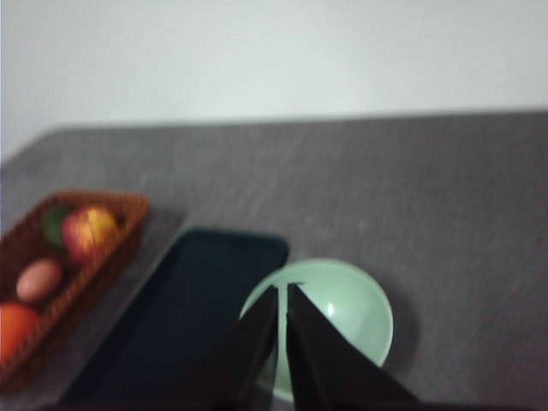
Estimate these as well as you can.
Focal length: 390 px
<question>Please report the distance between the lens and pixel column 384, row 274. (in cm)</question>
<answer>Around 42.9 cm</answer>
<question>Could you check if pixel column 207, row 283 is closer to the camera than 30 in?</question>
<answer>Yes</answer>
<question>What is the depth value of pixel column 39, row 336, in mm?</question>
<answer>Around 382 mm</answer>
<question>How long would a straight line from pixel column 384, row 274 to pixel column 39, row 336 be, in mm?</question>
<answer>Around 359 mm</answer>
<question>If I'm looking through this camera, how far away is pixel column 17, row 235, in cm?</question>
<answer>Around 52.9 cm</answer>
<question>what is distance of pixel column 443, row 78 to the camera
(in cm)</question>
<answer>Around 61.2 cm</answer>
